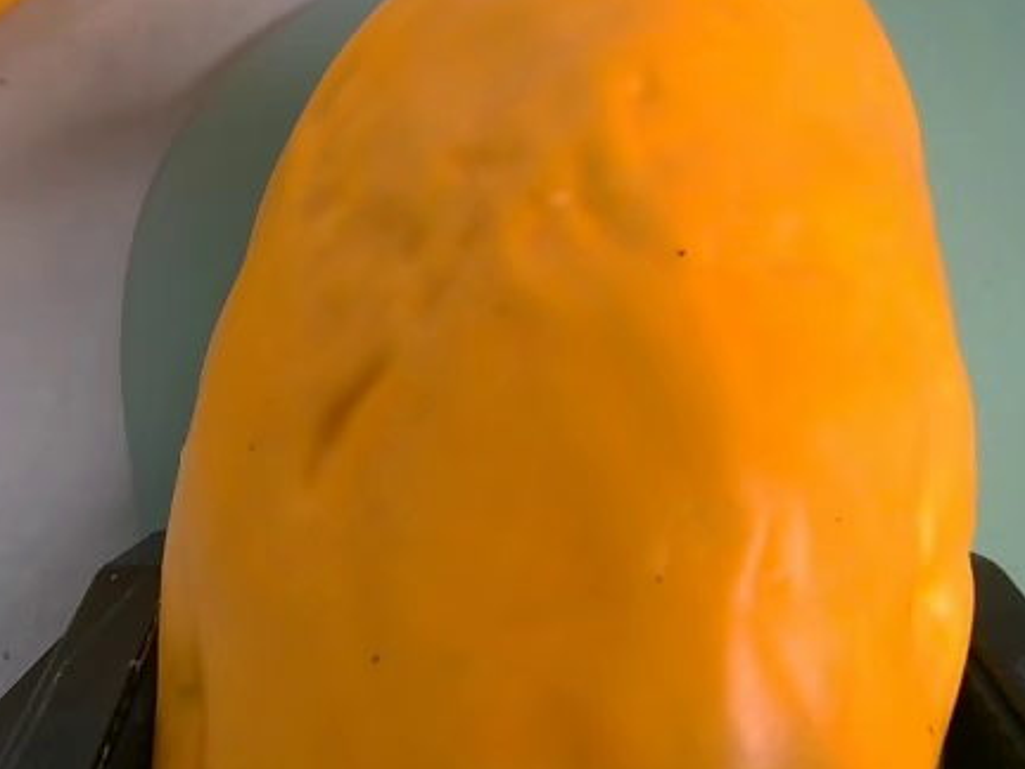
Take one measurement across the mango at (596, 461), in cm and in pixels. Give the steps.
Real span ≈ 5.5 cm
Edge pixels: (187, 437), (974, 485)
Span in pixels = √((974 − 187)² + (485 − 437)²) = 788 px
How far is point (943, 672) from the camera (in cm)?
6.2
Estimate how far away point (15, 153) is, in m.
0.117
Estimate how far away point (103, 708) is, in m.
0.065
